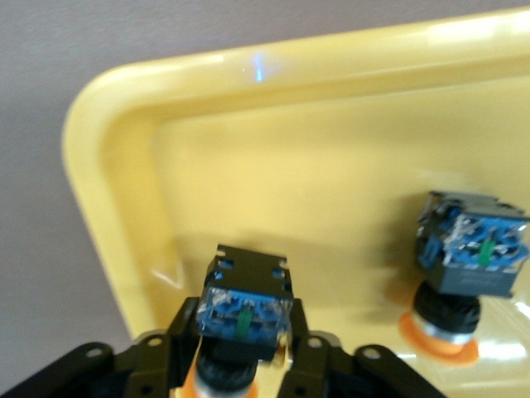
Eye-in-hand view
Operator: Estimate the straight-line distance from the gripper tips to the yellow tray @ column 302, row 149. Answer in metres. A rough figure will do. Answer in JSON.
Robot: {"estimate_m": 0.09}
